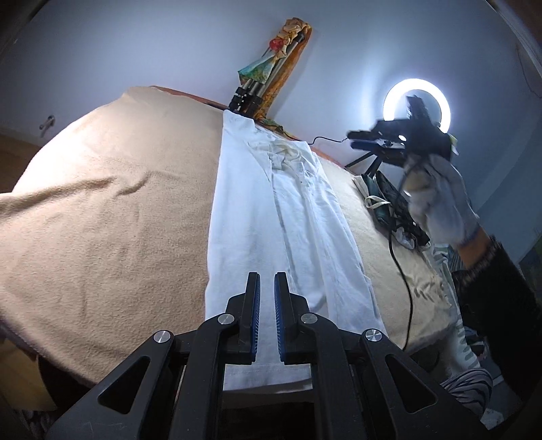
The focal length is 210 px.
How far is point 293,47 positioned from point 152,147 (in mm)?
437

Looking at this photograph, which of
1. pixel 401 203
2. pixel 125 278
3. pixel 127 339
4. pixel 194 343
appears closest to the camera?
pixel 194 343

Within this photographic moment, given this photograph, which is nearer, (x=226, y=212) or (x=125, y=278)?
(x=125, y=278)

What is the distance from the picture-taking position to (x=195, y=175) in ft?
0.804

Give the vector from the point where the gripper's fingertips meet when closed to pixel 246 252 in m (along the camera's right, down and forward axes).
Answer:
(-0.020, -0.008, 0.065)

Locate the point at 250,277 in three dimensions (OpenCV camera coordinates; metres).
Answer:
(-0.009, 0.029, 0.111)

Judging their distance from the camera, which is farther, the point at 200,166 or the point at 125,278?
the point at 200,166

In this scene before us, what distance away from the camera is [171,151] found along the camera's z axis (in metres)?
0.252

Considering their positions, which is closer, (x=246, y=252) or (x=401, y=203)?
(x=246, y=252)

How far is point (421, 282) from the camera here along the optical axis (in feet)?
1.326

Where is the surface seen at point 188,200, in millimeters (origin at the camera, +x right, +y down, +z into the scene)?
(-86, -25, 213)

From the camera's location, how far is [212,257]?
173 millimetres

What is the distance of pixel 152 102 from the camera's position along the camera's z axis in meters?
0.326

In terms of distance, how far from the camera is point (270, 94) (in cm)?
48.4

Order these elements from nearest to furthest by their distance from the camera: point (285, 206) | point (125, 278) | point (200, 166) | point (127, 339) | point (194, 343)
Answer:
point (194, 343) → point (127, 339) → point (125, 278) → point (200, 166) → point (285, 206)

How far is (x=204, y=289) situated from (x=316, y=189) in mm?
300

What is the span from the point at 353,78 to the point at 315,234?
0.545 m

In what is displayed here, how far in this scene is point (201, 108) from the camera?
405mm

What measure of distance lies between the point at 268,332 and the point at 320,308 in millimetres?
74

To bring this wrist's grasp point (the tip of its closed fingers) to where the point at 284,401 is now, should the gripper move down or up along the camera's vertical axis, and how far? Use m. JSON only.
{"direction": "down", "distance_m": 0.106}

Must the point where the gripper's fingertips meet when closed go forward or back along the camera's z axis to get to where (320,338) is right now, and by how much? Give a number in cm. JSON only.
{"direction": "back", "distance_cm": 6.8}

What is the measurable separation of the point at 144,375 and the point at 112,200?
0.175m

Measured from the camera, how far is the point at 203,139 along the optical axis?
1.031ft

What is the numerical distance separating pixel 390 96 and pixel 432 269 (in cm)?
59.3

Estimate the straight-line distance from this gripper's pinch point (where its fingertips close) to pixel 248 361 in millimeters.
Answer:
70

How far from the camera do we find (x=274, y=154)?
374 mm

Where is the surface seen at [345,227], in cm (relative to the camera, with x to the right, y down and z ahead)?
(13.4, 0.6, 34.0)
